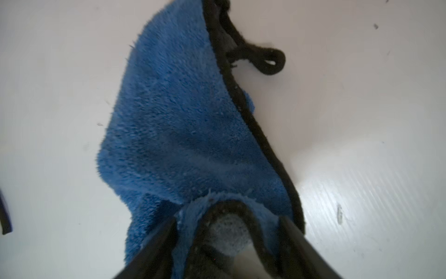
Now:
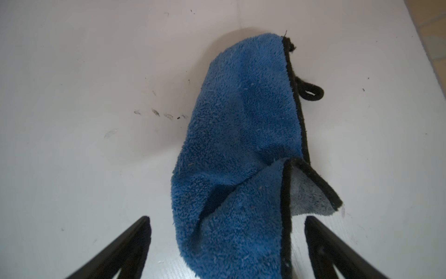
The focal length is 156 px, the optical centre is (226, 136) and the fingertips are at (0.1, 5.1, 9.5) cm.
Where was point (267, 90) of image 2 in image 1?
[186, 80]
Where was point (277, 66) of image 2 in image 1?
[196, 42]
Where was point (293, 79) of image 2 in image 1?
[224, 54]
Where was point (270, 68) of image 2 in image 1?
[187, 47]
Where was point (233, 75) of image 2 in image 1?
[142, 68]
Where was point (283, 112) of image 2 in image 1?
[214, 105]
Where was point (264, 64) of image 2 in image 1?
[177, 43]
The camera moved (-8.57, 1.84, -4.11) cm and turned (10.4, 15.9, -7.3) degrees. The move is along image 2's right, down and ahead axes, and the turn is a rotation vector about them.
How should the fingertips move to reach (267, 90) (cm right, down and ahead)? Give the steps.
Same point in image 1: (186, 80)
Lens distortion: small
With the camera's turn undone = (186, 80) rotated by (-10.4, -15.9, 7.3) degrees = (145, 98)
Shift in x = 145 - 267 = -122 px
Pixels from centre = 145 - 226 = -81 px
Depth = (focal length · move right - pixels from centre · move ahead) / shift = (156 · (-8.57) - (-81) · (-4.11)) / (-122) = (-1336.92 - 332.91) / (-122) = -1669.83 / (-122) = 13.7 cm
Right of the camera ≈ 3.6 cm
Down from the camera ≈ -3.8 cm
Offset = (right, down, depth) - fingertips = (3.6, -3.8, 13.7) - (0.1, 5.1, 9.5) = (3.5, -8.9, 4.2) cm
Between the fingers? no
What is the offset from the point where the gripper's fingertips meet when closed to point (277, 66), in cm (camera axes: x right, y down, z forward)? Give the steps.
Same point in image 1: (196, 42)
Lens distortion: small
With the camera's turn undone = (196, 42) rotated by (-10.4, -15.9, 7.3) degrees = (163, 66)
Shift in x = 163 - 277 = -114 px
Pixels from centre = 163 - 226 = -63 px
Depth = (focal length · move right - pixels from centre · move ahead) / shift = (156 · (-8.57) - (-63) · (-4.11)) / (-114) = (-1336.92 - 258.93) / (-114) = -1595.85 / (-114) = 14.0 cm
Right of the camera ≈ 4.6 cm
Down from the camera ≈ -5.8 cm
Offset = (right, down, depth) - fingertips = (4.6, -5.8, 14.0) - (0.1, 5.1, 9.5) = (4.5, -10.9, 4.5) cm
Between the fingers? no
